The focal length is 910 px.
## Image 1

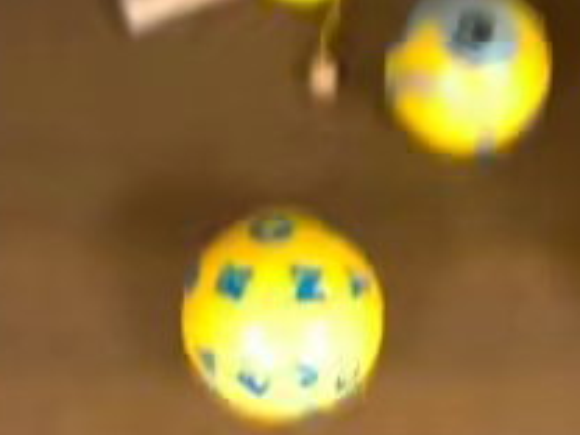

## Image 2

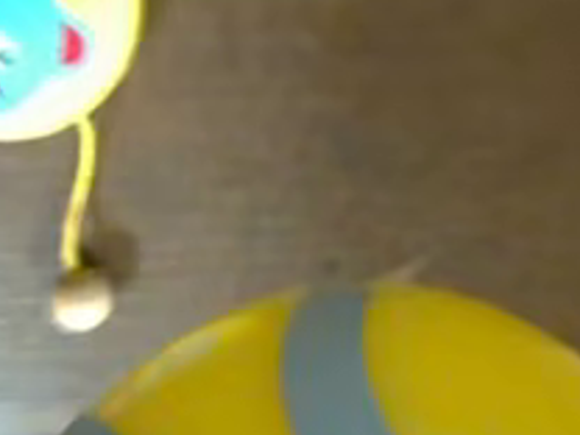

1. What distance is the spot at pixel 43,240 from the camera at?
182 mm
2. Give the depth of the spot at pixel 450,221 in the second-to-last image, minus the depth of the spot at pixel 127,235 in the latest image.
164 mm
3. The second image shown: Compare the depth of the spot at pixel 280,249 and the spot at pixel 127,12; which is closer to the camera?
the spot at pixel 127,12
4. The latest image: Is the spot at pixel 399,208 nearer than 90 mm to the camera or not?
no
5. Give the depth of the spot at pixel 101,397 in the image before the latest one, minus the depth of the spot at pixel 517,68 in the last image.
168 mm
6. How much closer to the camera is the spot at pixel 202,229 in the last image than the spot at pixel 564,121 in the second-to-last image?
176 mm
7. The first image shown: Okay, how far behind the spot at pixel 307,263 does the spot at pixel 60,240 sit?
62 mm
